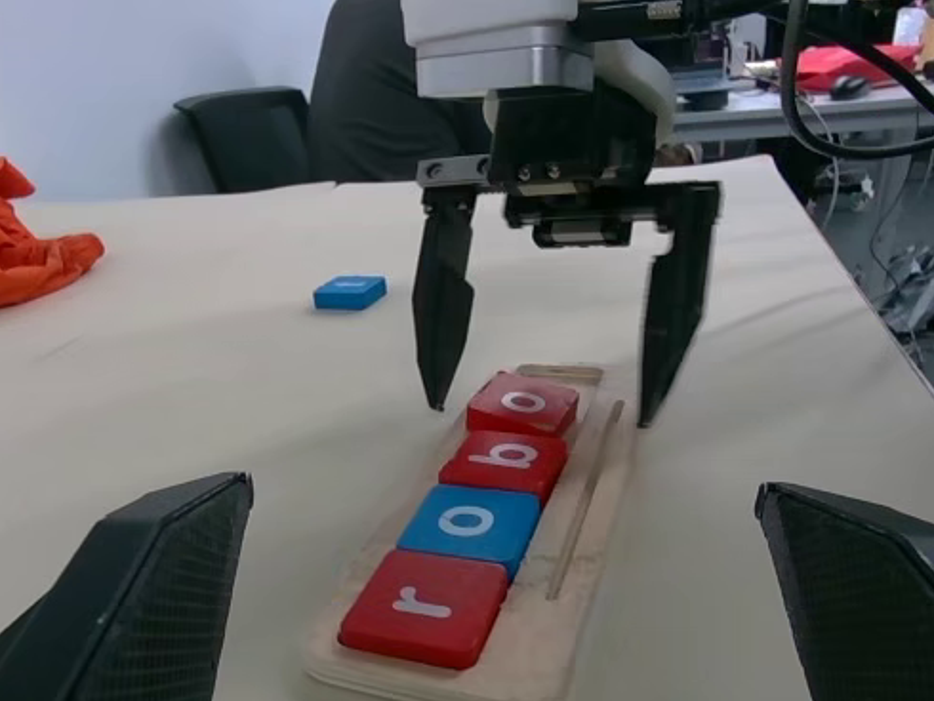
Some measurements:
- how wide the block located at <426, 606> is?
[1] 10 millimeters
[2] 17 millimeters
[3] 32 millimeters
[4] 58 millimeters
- 3
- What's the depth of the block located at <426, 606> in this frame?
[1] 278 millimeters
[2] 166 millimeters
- 2
